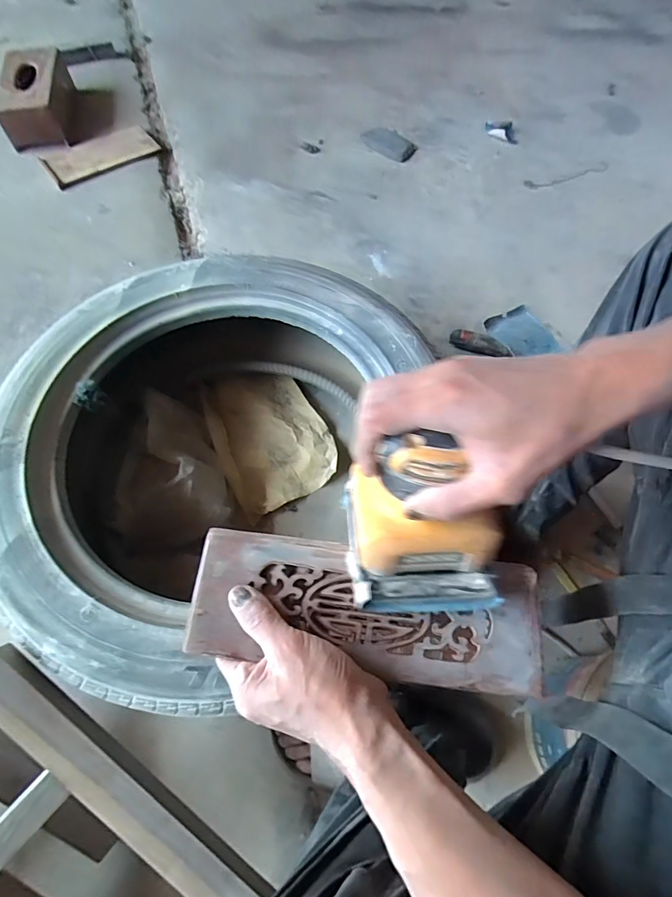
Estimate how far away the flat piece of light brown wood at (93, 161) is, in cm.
105.2
